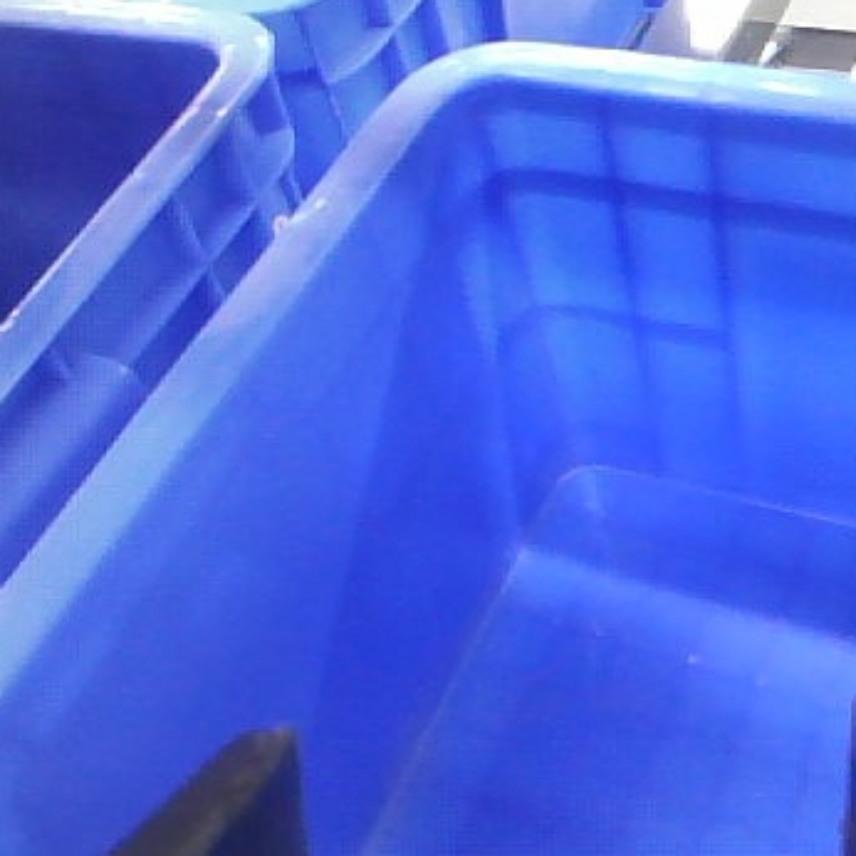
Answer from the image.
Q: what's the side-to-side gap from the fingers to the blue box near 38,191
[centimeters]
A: Left 17 cm
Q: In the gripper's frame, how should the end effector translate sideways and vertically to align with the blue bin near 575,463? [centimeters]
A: Right 1 cm and down 7 cm
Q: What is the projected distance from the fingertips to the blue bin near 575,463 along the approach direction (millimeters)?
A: Approx. 277 mm
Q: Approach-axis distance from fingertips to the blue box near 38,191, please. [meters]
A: Approx. 0.32 m
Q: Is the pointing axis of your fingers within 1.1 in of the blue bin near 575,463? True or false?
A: False
